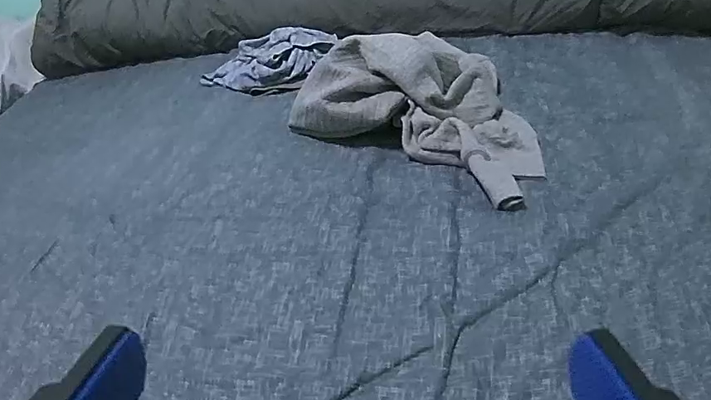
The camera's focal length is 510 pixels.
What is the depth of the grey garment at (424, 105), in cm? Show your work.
Actual size ≈ 33.4 cm
Edges: (318, 64), (539, 150)
Size in pixels = √((539 − 318)² + (150 − 64)²) = 237 px
Distance from the camera = focal length × actual size / size in pixels = 510 × 33.4 / 237 = 71.9 cm
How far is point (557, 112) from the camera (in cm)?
74.7
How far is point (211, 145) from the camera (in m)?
0.795
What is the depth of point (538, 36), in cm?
96.8
